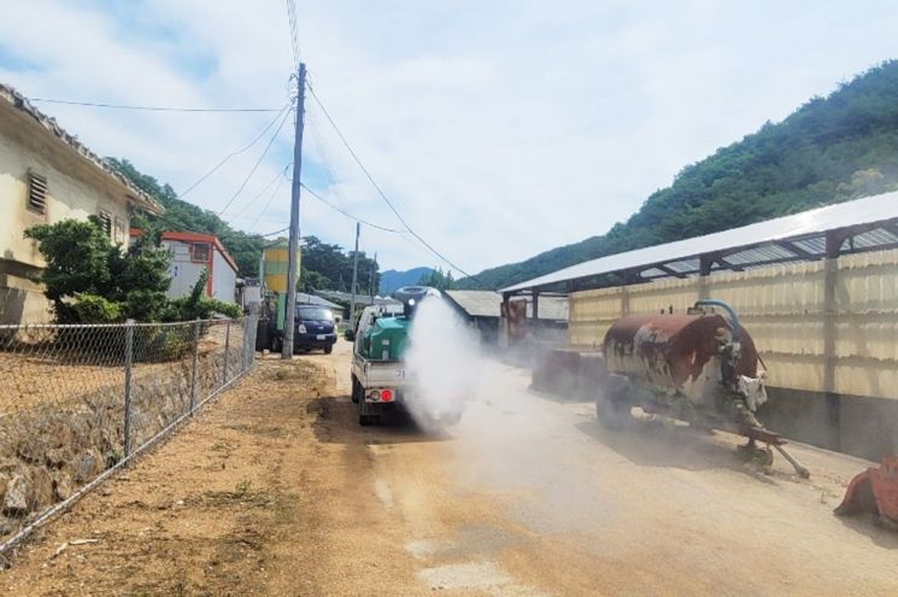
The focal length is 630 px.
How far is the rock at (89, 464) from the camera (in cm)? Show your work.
Opposite edges: (99, 451), (76, 482)
True size ≈ 34.2 cm
Size in the image = √((99 - 76)² + (482 - 451)²) = 39 px
Depth = focal length × true size / size in the image = 630 × 34.2 / 39 = 552.5 cm
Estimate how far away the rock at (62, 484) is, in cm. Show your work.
Opposite edges: (62, 471), (62, 500)
True size ≈ 22.9 cm
Size in the image = 500 - 471 = 29 px
Depth = focal length × true size / size in the image = 630 × 22.9 / 29 = 497.5 cm
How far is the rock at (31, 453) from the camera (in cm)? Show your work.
Opposite edges: (16, 452), (44, 452)
True size ≈ 21.4 cm
Size in the image = 44 - 16 = 28 px
Depth = focal length × true size / size in the image = 630 × 21.4 / 28 = 481.5 cm
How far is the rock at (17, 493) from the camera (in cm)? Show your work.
Opposite edges: (16, 475), (15, 516)
True size ≈ 28.6 cm
Size in the image = √((16 - 15)² + (516 - 475)²) = 41 px
Depth = focal length × true size / size in the image = 630 × 28.6 / 41 = 439.5 cm
